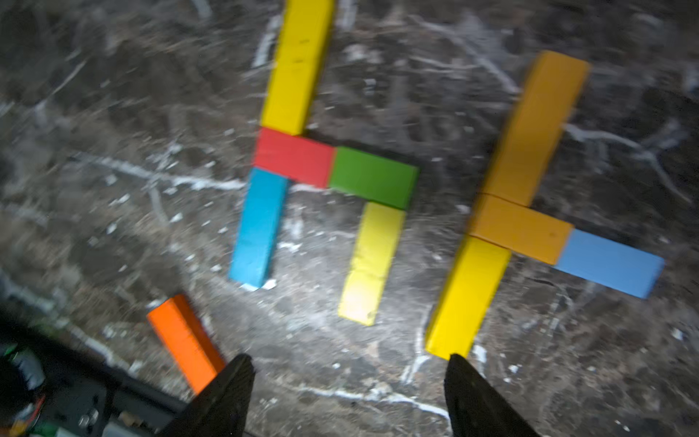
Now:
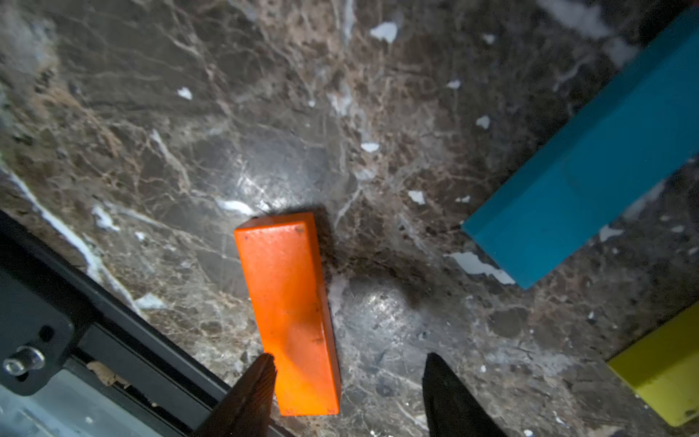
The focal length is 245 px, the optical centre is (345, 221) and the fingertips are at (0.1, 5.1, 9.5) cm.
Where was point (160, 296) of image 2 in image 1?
[140, 360]
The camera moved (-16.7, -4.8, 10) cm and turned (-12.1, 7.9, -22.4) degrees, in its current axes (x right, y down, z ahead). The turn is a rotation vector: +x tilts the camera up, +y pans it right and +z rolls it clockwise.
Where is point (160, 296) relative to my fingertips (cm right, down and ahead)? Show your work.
Same point in image 1: (140, 360)
Lens distortion: small
Corrected for the turn = (140, 360) rotated by (12.1, -7.9, 22.4) degrees = (59, 215)
Parallax in x = 59 - 160 = -101 px
Pixels from centre = 59 - 345 = -286 px
Depth = (focal length * move right - pixels from centre * move ahead) / parallax = (245 * (-16.7) - (-286) * 10) / (-101) = (-4091.5 - (-2860)) / (-101) = -1231.5 / (-101) = 12.2 cm
Right of the camera: about -9.3 cm
Down from the camera: about 3.5 cm
Offset = (right, down, depth) - fingertips = (-9.3, 3.5, 12.2) - (0.1, 5.1, 9.5) = (-9.4, -1.6, 2.7) cm
Between the fingers? no
